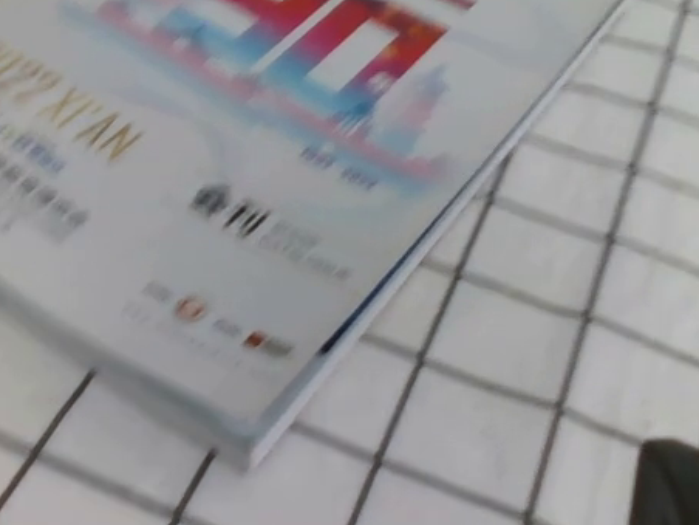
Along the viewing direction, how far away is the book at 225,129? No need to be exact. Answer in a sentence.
The camera sees the book at 225,129 at a depth of 14 inches.
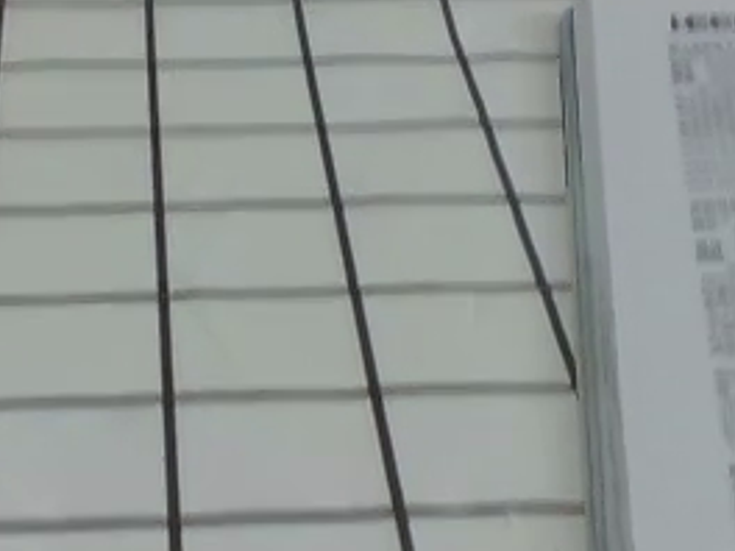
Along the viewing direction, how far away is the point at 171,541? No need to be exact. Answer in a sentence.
The camera sees the point at 171,541 at a depth of 15 inches.
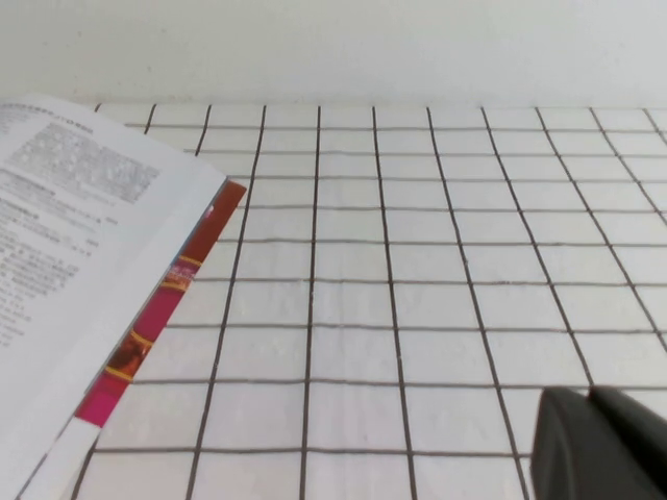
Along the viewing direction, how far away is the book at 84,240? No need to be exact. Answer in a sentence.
The camera sees the book at 84,240 at a depth of 15 inches.
